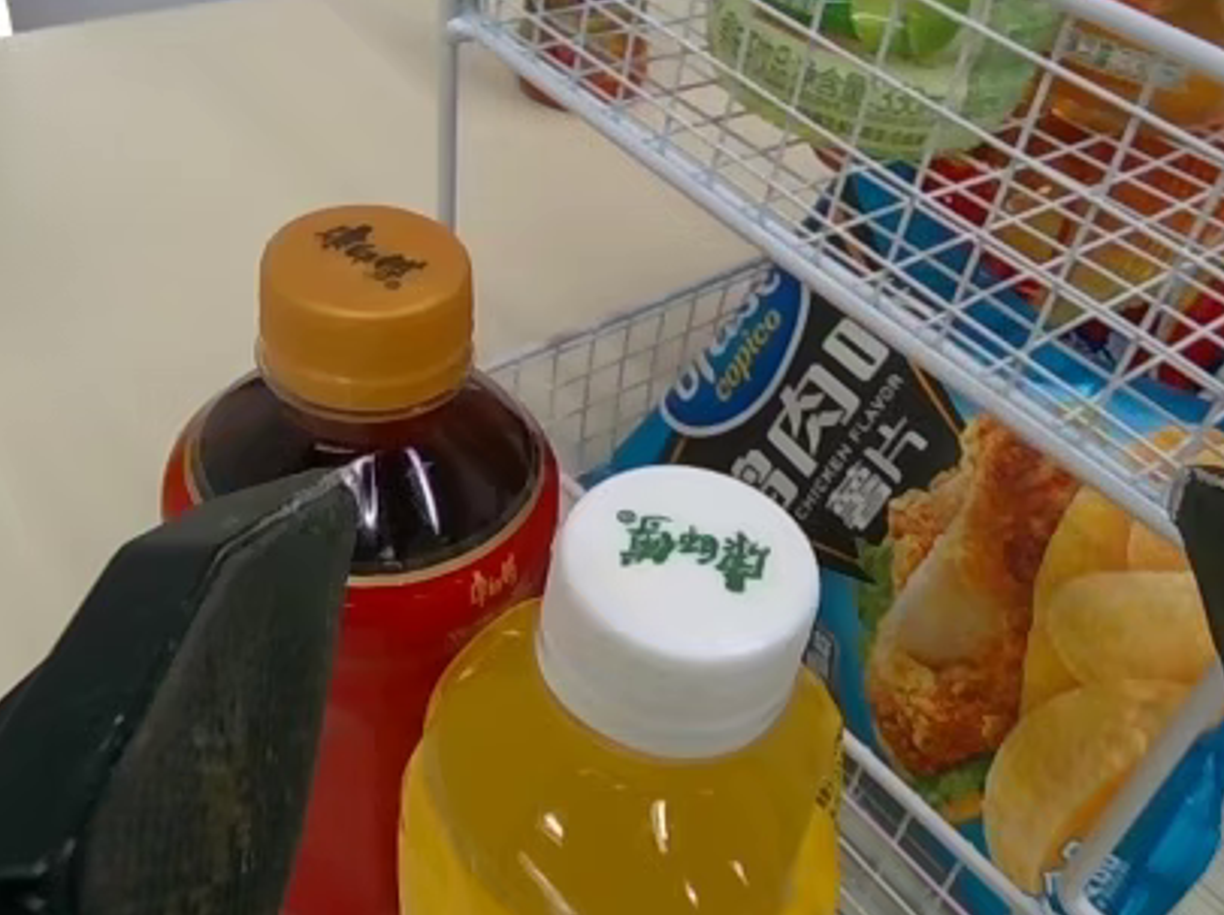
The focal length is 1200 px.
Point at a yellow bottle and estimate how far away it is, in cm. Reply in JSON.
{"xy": [639, 813], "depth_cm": 13.3}
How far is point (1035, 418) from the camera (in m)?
0.167
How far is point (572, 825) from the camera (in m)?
0.134
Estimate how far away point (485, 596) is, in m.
0.180
